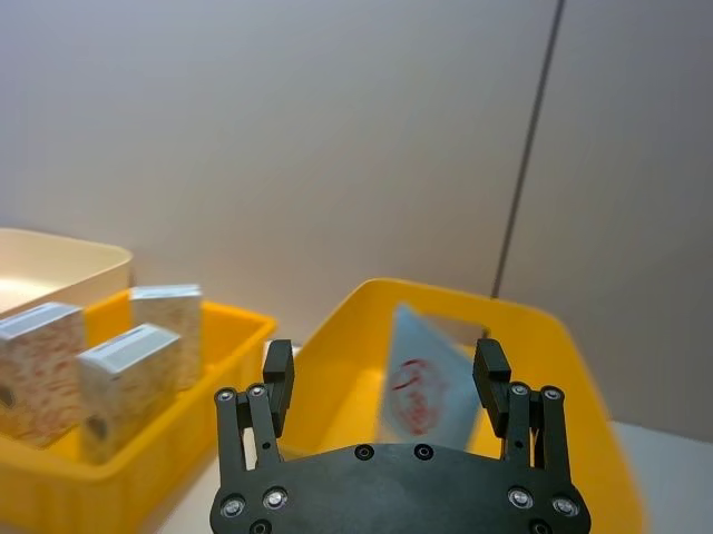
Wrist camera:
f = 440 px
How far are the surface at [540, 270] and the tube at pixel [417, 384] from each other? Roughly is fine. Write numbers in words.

Two hundred ninety millimetres.

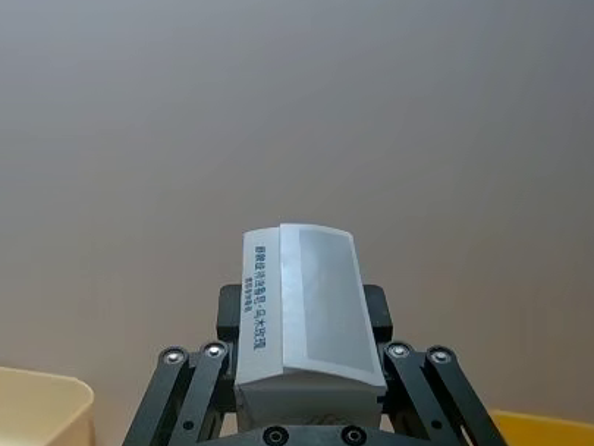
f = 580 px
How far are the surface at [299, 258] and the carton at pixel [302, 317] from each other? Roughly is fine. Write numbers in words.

Twenty millimetres.

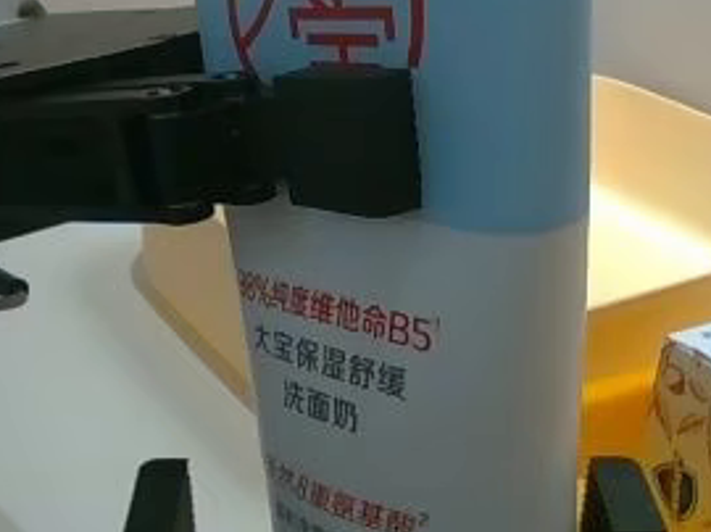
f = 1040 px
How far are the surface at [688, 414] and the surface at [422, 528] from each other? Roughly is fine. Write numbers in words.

Two hundred ten millimetres.

